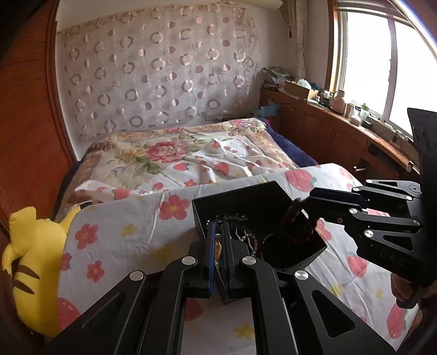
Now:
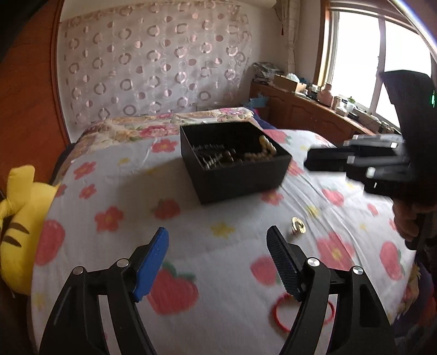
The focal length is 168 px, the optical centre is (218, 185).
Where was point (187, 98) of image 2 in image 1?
[196, 107]
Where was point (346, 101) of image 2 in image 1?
[359, 109]
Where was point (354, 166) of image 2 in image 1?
moved
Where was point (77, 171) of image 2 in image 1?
[79, 236]
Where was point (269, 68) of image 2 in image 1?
[279, 74]
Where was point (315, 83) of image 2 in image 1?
[327, 89]
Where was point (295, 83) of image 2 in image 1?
[307, 90]
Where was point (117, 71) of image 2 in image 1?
[121, 81]
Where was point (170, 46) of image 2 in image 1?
[175, 53]
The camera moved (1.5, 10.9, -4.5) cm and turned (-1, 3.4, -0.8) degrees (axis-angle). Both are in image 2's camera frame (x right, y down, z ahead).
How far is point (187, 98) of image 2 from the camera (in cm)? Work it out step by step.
Same point in image 1: (196, 107)
Lens distortion: too large to triangulate
Depth ≈ 184.4 cm
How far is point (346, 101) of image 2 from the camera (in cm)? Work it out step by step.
Same point in image 1: (359, 109)
Lens distortion: too large to triangulate
Depth ≈ 116.0 cm
